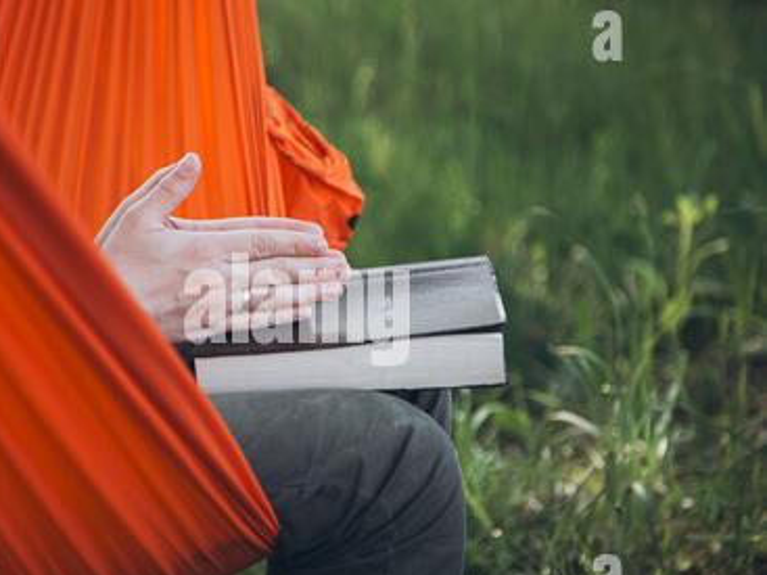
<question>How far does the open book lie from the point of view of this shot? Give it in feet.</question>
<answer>5.2 ft</answer>
